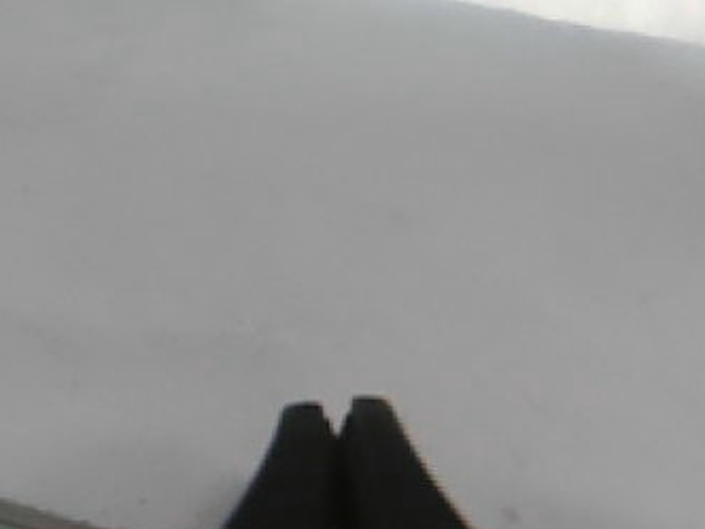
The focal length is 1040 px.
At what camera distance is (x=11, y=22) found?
0.170 m

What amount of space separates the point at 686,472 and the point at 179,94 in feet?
0.326

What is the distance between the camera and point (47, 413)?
157mm

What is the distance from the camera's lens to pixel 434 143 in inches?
6.64

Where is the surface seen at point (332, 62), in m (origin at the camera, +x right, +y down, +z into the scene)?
(-0.003, -0.033, 0.170)

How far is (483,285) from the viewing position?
0.166 m

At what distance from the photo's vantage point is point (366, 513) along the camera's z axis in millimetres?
91

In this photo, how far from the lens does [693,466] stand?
0.533 ft

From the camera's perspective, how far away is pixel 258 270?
0.542 feet

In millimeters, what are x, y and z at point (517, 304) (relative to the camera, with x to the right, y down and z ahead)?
(26, 6, 166)

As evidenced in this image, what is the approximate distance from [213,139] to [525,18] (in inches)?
2.19

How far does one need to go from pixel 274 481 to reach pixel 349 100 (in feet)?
0.284

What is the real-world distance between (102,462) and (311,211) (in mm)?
49

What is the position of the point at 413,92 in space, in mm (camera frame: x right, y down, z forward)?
(10, -28, 169)

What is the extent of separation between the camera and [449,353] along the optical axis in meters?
0.164

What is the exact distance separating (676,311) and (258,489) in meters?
0.094

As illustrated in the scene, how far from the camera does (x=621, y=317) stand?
0.544ft

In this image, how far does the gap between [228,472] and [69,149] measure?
0.057 metres
